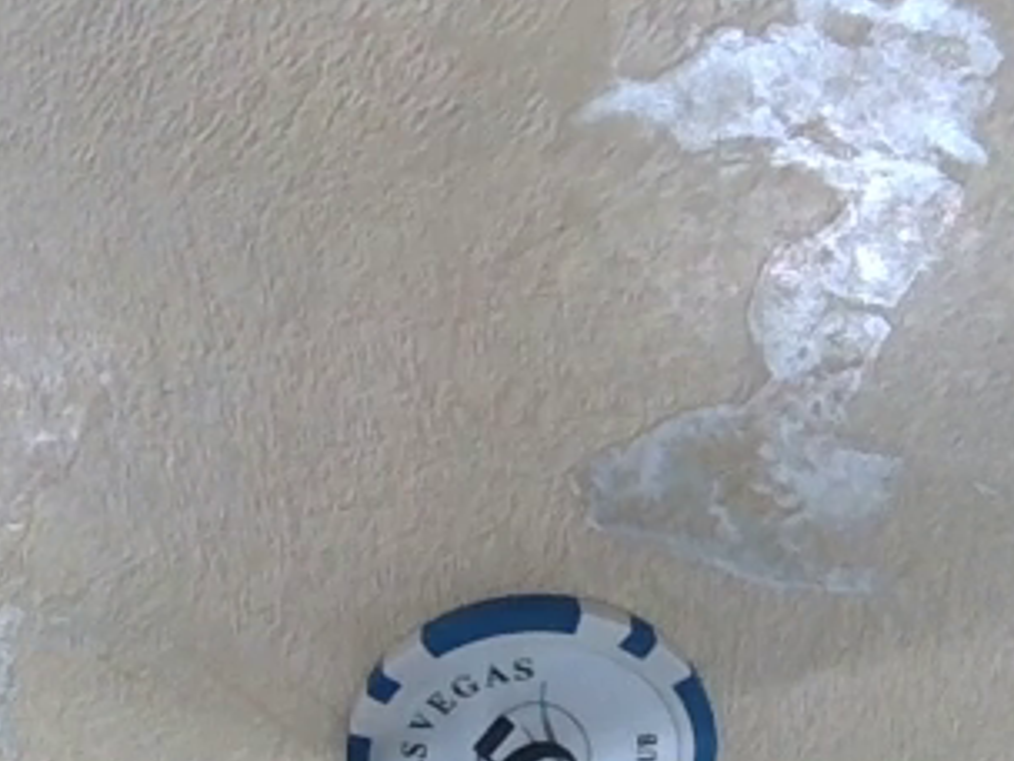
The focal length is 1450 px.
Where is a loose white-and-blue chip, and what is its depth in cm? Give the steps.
Location: (532, 739)
Endpoints: (348, 733), (722, 743)
Size in the image = √((722 - 348)² + (743 - 733)²) = 374 px
True size ≈ 4.0 cm
Distance = focal length × true size / size in the image = 1450 × 4.0 / 374 = 15.5 cm
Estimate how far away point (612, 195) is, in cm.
12.5
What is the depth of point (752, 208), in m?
0.125
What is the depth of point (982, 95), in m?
0.120
